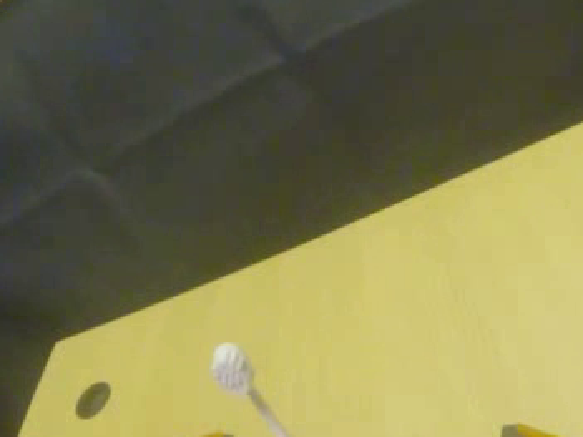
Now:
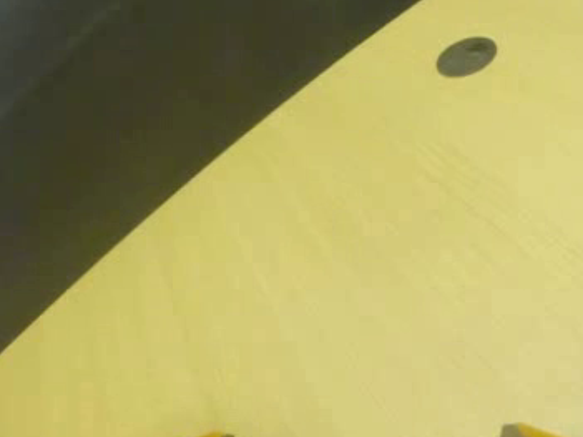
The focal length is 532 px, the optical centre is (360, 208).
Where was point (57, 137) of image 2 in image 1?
[457, 43]
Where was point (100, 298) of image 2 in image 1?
[464, 214]
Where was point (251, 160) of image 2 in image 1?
out of view
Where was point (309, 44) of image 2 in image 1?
out of view
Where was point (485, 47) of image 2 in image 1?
out of view
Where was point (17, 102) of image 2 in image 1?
out of view
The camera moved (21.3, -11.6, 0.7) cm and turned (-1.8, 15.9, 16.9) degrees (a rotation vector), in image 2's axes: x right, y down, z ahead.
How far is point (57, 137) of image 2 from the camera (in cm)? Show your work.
Same point in image 1: (457, 43)
Lens distortion: too large to triangulate
Estimated depth ≈ 48.3 cm
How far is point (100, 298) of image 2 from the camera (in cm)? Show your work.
Same point in image 1: (464, 214)
Lens distortion: too large to triangulate
Estimated depth ≈ 47.2 cm
